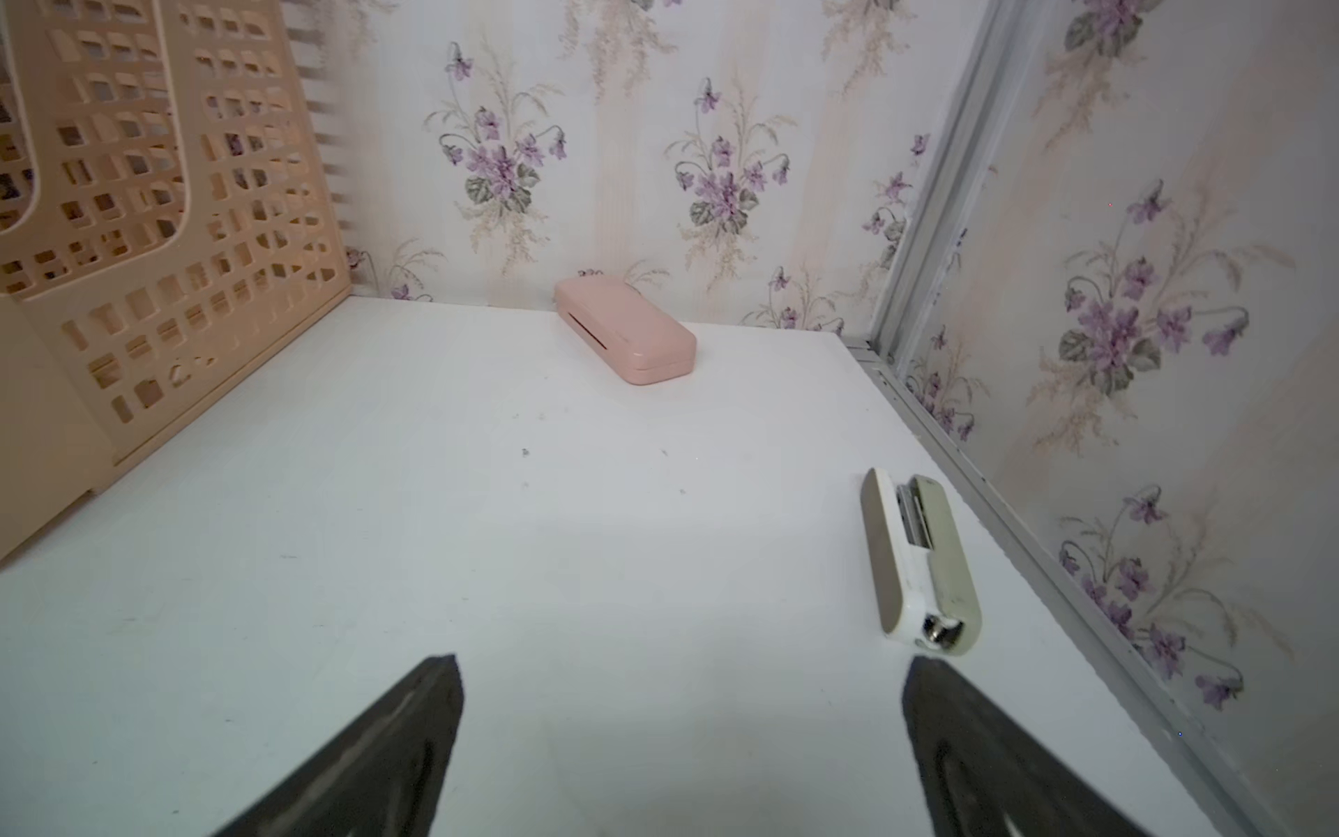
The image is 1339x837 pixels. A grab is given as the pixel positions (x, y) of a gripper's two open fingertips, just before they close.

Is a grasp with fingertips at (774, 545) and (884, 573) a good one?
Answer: No

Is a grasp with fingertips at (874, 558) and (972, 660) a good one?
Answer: No

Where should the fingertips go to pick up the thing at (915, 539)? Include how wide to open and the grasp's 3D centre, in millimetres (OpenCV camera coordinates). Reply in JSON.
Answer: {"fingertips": [[840, 545], [979, 578]], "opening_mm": 76, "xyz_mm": [132, 76, 264]}

